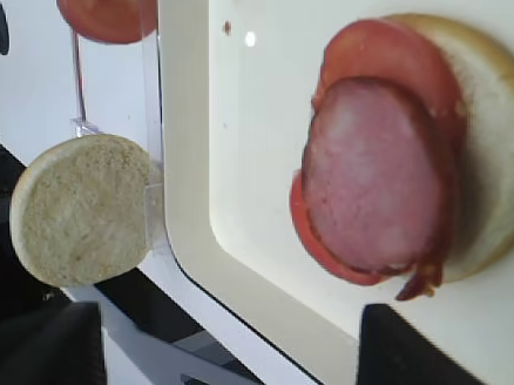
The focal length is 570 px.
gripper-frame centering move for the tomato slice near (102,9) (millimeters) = 63 left, 52 up
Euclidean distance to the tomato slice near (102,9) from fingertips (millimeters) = 217
